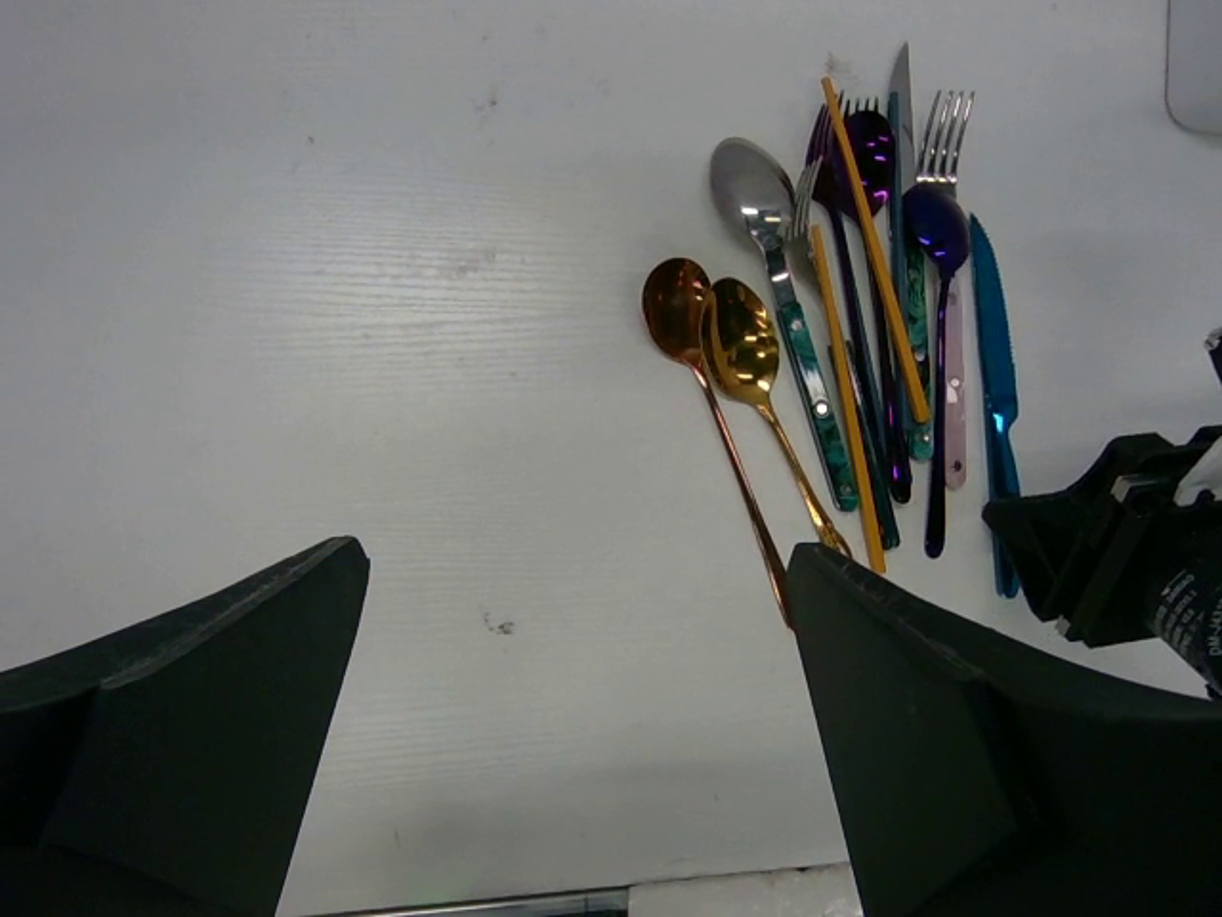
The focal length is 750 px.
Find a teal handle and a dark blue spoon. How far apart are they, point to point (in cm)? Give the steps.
Teal handle: pixel (799, 348), depth ≈ 39.2 cm
Dark blue spoon: pixel (936, 220), depth ≈ 39.8 cm
Gap across the image ≈ 10.3 cm
Depth gap = 39.8 − 39.2 = 0.6 cm
Distance = √(gap across the image² + depth gap²) = √(10.3² + 0.6²) = 10.3 cm
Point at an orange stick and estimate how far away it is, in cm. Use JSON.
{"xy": [884, 281], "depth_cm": 39.4}
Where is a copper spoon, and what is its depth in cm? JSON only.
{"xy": [676, 297], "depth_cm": 36.7}
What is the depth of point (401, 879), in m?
0.370
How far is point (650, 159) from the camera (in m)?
0.396
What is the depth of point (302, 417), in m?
0.372
